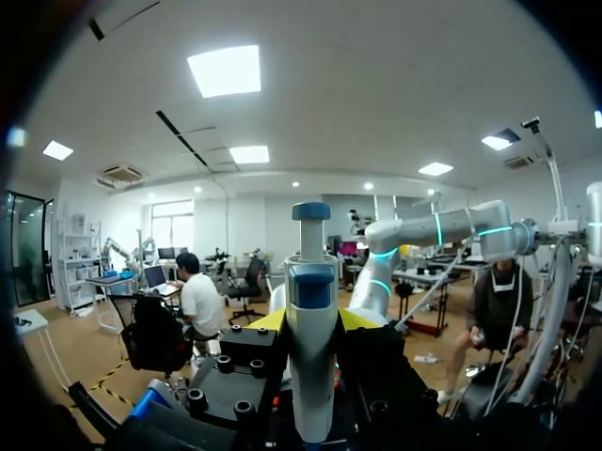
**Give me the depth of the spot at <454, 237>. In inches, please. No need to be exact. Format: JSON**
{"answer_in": 19}

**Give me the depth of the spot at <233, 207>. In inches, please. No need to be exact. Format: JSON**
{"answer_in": 200}

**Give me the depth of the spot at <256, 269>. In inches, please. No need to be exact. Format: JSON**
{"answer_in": 117}

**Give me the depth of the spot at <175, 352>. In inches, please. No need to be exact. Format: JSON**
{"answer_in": 34}

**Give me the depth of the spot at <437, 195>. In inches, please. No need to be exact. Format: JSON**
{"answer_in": 160}

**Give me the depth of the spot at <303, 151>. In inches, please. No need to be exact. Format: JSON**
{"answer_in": 121}

